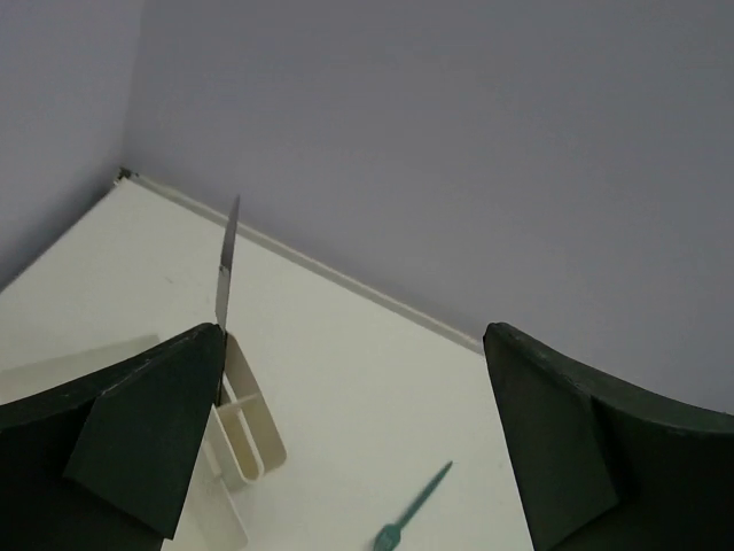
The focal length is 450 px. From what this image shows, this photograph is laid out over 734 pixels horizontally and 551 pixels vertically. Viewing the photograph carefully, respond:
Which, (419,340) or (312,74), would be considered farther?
(419,340)

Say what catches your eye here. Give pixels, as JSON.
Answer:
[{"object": "thin dark grey knife", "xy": [226, 268]}]

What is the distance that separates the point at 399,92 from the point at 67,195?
1.414 ft

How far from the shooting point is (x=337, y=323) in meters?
0.66

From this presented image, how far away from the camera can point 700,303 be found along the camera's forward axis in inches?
26.95

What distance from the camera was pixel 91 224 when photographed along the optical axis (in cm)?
56.1

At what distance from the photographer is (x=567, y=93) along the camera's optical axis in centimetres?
51.1

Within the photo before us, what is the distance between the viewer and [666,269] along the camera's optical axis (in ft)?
2.14

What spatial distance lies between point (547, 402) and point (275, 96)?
0.56 meters

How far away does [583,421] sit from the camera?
81mm

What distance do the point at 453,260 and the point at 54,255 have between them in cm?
52.9

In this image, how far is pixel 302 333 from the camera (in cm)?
61.6

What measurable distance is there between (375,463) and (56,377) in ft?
1.15

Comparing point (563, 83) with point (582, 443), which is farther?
point (563, 83)

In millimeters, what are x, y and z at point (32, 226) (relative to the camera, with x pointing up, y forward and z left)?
(63, 509, 387)

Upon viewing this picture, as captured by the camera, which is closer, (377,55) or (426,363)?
(377,55)

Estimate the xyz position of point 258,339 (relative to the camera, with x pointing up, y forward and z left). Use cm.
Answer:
(-7.3, 57.5, 14.3)

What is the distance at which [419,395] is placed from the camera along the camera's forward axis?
64.7 centimetres
